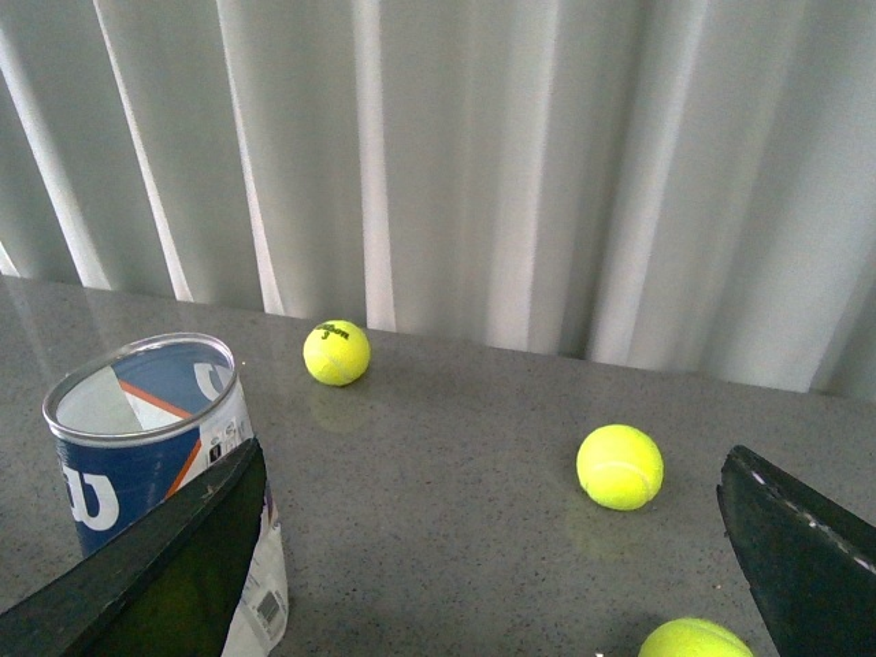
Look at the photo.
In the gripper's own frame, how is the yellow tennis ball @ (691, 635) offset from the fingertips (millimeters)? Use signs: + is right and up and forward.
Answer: 130, -220, 98
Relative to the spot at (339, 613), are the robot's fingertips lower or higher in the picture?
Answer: higher
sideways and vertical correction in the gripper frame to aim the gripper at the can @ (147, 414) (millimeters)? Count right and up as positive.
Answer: -143, -87
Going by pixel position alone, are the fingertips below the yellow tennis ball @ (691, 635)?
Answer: no
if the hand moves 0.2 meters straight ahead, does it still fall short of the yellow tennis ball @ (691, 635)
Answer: no
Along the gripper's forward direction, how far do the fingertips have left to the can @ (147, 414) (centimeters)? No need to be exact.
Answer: 12
